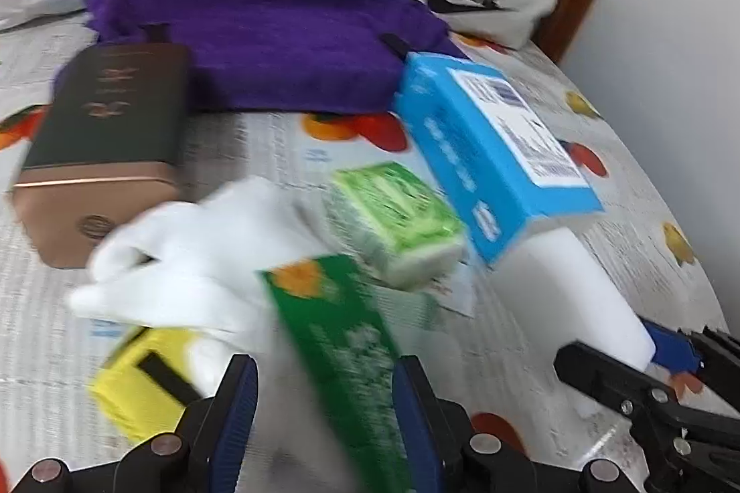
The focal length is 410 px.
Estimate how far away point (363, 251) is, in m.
0.22
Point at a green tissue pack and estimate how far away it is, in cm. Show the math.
Position in the image: (395, 215)
Edges: (350, 168), (442, 277)
Apparent size = √((442 − 350)² + (277 − 168)²) = 143 px
Real size ≈ 8.1 cm
Distance = focal length × real size ÷ apparent size = 410 × 8.1 ÷ 143 = 23.2 cm
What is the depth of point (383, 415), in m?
0.14
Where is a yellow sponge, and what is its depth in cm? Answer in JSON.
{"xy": [144, 386], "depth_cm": 14.1}
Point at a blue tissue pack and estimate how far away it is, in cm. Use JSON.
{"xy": [492, 145], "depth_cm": 22.7}
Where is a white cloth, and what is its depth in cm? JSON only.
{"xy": [197, 265], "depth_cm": 14.7}
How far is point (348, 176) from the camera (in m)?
0.23
